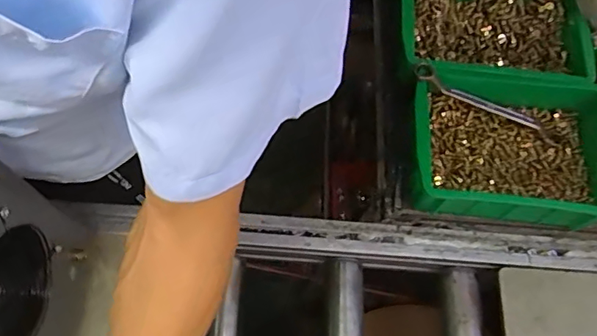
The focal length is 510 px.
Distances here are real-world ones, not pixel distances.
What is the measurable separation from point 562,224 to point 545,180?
0.059 metres

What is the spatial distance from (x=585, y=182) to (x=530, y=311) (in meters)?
0.178

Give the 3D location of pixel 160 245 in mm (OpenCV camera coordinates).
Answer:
(-96, 53, 339)

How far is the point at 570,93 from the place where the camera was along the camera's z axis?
2.308 ft

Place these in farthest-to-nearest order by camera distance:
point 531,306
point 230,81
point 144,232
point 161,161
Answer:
1. point 531,306
2. point 144,232
3. point 161,161
4. point 230,81

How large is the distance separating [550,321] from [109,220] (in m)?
0.556

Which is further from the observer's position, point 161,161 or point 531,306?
point 531,306

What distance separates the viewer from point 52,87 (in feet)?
0.893

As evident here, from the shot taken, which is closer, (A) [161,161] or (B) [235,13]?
(B) [235,13]

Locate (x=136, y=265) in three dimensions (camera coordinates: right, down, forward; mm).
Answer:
(-117, 70, 353)

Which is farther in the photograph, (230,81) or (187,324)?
(187,324)

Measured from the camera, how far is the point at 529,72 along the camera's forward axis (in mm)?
712

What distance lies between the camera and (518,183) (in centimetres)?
68.0

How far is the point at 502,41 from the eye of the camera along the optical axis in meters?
0.759

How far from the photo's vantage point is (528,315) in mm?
647

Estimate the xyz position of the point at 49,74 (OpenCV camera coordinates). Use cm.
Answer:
(-13.2, -4.9, 25.7)

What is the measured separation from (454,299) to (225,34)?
1.826ft

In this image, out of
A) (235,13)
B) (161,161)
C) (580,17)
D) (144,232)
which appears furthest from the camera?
(580,17)

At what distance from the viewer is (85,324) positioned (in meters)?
0.570

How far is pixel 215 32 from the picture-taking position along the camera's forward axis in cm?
20.3

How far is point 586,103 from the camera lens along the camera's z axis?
2.266 ft

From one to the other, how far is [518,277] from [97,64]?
1.903 ft

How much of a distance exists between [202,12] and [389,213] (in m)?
0.491
